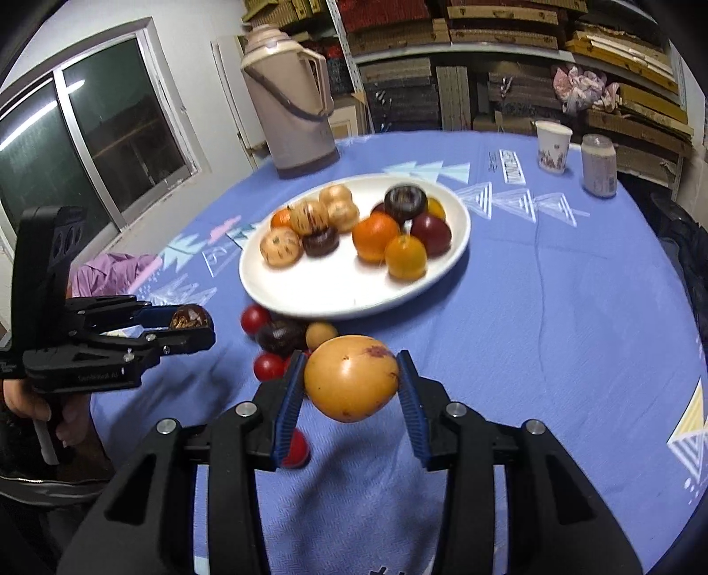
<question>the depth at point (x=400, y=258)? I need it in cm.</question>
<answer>22.5 centimetres</answer>
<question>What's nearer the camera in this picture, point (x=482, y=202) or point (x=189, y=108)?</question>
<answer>point (x=482, y=202)</answer>
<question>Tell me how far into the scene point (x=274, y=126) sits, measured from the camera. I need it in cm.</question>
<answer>49.3 centimetres</answer>
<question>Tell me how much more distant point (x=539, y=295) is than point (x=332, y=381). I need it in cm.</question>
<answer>9.6 centimetres</answer>
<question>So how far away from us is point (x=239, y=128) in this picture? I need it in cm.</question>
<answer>135.0 centimetres</answer>
